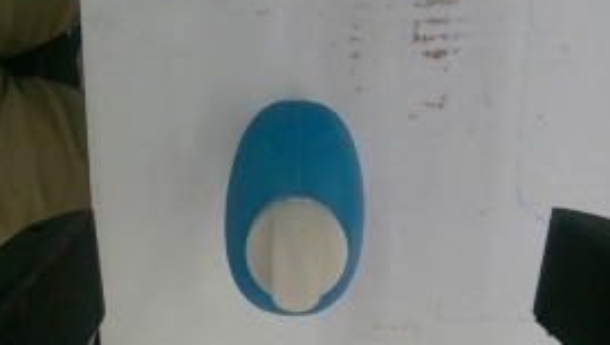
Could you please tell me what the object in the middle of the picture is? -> A blue bottle-like container with a white cap
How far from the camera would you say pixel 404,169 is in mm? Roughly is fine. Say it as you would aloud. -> Three hundred forty-eight millimetres.
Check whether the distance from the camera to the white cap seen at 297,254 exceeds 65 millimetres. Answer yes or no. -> Yes.
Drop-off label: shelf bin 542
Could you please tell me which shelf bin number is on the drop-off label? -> 542
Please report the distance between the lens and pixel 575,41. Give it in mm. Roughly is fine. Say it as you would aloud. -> Three hundred forty-five millimetres.
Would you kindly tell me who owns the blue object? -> I can't tell from the photo.
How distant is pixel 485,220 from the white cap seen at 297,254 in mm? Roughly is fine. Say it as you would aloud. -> Two hundred forty-five millimetres.
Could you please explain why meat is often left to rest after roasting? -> Resting helps the meat hold on to its juices when it is sliced.
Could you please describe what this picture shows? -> A blue bottle-like object with a white cap sits on a scuffed white surface, between two dark gripper fingers.
